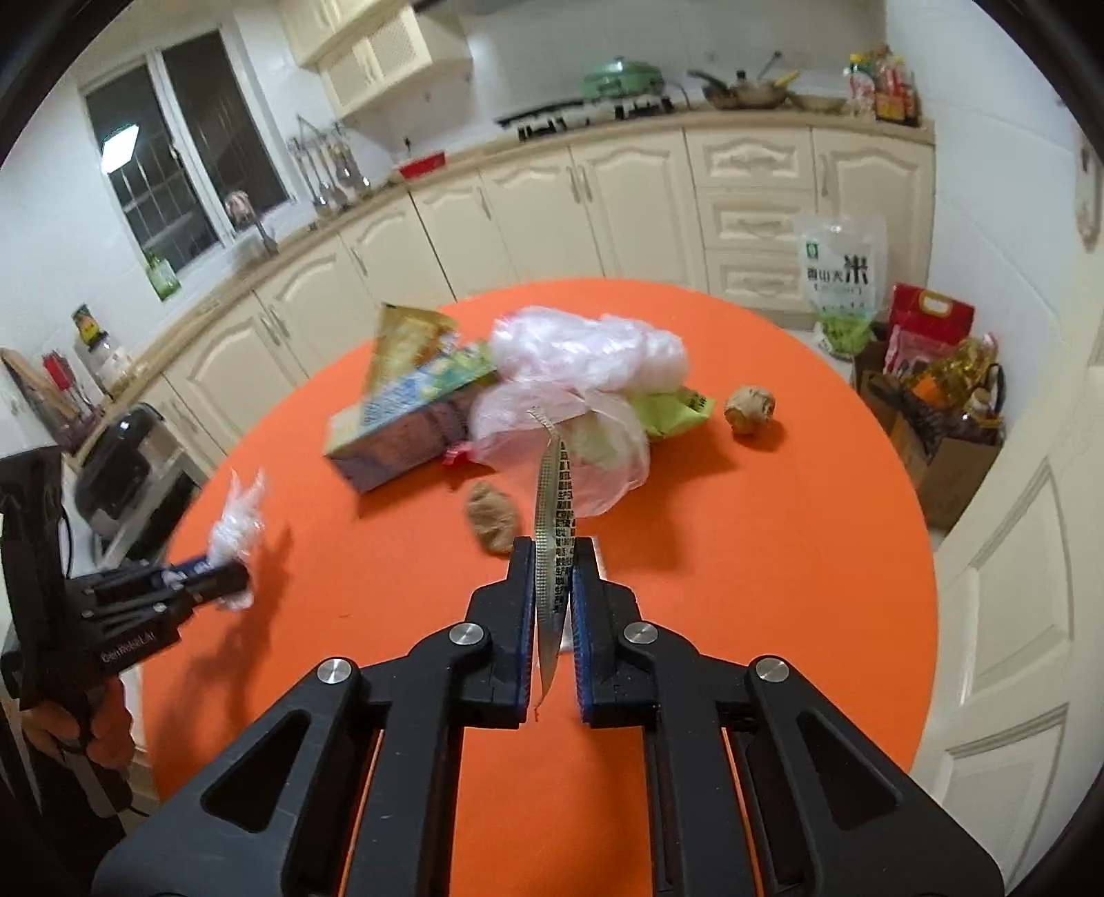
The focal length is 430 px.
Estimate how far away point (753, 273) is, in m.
1.241
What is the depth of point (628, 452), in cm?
15.9
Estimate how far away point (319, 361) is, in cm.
139.8
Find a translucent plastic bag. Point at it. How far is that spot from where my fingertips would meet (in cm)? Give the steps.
Where the fingertips would meet: pixel (552, 561), depth: about 12.9 cm
Translucent plastic bag: pixel (538, 343), depth: about 18.8 cm
Ahead = object depth - fingertip depth = 18.8 - 12.9 = 5.9 cm
Right of the fingertips: about -0.6 cm
Down from the fingertips: about -8.2 cm
Total distance = sqrt(ahead^2 + right^2 + down^2) = sqrt(5.9^2 + (-0.6)^2 + (-8.2)^2) = 10.1 cm
